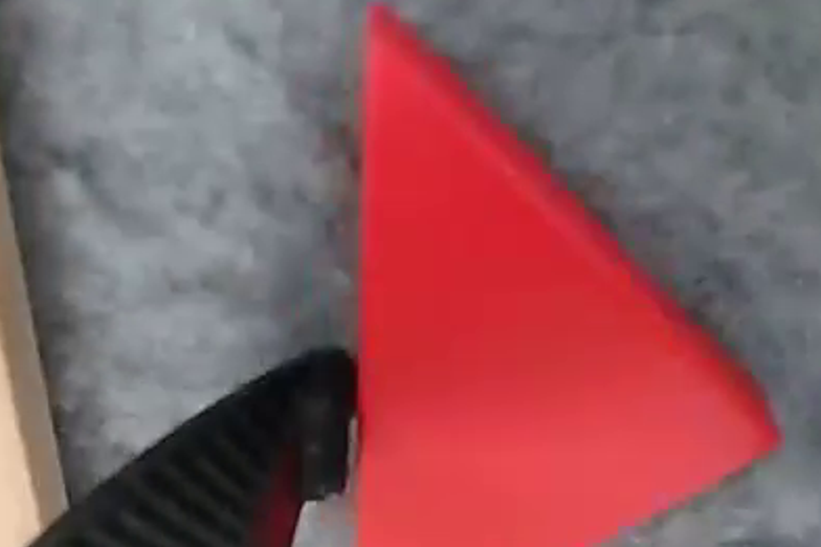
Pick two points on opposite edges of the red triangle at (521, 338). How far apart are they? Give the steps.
Physical span ≈ 4.1 cm
Edges: (359, 336), (711, 341)
Apparent span = √((711 − 359)² + (341 − 336)²) = 352 px
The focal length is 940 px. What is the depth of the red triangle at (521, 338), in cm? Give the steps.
Distance = focal length × physical span ÷ apparent span = 940 × 4.1 ÷ 352 = 10.9 cm
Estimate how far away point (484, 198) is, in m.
0.10
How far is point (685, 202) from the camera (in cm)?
10.4
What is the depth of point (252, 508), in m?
0.10
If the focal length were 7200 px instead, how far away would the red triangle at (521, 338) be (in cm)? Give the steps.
Distance = focal length × physical span ÷ apparent span = 7200 × 4.1 ÷ 352 = 83.9 cm
